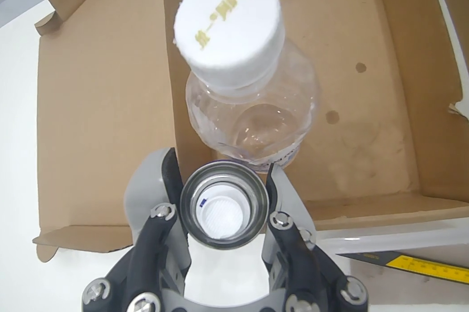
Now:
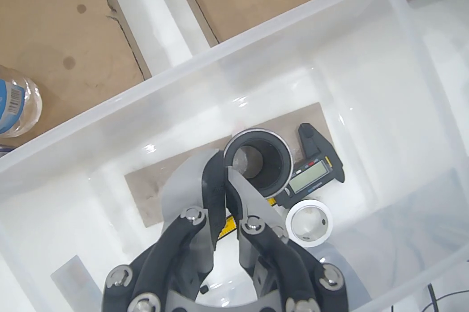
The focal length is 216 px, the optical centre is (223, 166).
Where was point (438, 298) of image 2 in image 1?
out of view
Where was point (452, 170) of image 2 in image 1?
out of view
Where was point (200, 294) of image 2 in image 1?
out of view
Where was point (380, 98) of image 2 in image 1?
out of view
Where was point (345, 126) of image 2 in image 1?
out of view
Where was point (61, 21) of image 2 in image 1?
[335, 73]
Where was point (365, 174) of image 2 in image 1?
out of view
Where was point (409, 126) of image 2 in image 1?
out of view
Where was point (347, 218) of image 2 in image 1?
out of view
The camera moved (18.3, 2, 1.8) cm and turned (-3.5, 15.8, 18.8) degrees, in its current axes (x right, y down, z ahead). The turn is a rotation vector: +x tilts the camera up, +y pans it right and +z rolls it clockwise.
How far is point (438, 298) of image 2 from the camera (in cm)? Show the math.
Match in image 1: out of view, so can't triangulate
Depth by eye ≈ 93.1 cm
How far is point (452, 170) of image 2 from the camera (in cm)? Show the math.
Match in image 1: out of view, so can't triangulate
Depth by eye ≈ 13.6 cm
